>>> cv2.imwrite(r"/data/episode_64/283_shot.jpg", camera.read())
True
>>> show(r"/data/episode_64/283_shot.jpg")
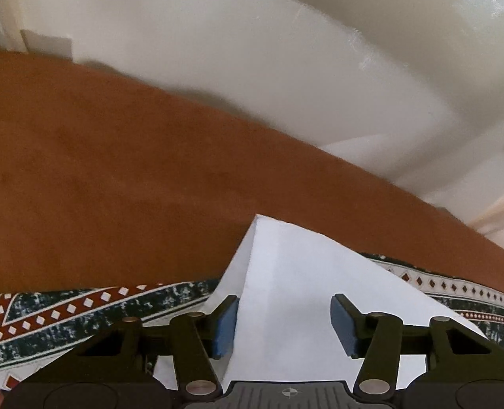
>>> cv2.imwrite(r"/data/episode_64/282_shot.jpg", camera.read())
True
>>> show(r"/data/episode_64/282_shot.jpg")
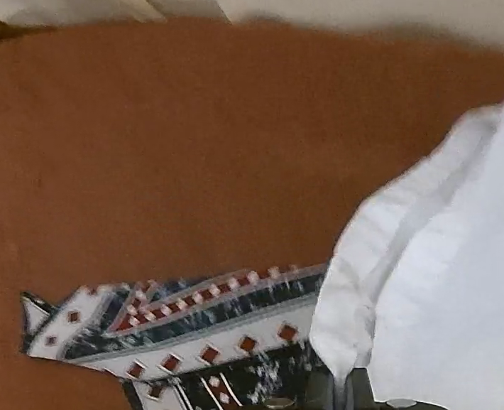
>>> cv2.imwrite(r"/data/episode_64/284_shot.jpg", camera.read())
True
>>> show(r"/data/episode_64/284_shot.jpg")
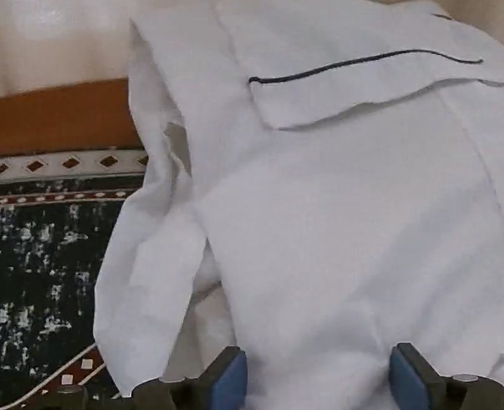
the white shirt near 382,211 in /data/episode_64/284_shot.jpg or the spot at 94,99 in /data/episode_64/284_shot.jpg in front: white shirt near 382,211 in /data/episode_64/284_shot.jpg
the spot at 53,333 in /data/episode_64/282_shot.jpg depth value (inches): 13
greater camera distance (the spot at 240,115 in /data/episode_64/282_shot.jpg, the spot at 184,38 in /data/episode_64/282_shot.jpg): spot at 184,38 in /data/episode_64/282_shot.jpg
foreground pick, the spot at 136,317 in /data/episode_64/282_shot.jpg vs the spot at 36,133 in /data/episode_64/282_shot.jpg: spot at 136,317 in /data/episode_64/282_shot.jpg
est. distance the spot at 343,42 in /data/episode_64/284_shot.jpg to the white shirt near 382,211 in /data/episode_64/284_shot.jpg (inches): 4
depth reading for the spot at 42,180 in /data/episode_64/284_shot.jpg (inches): 10
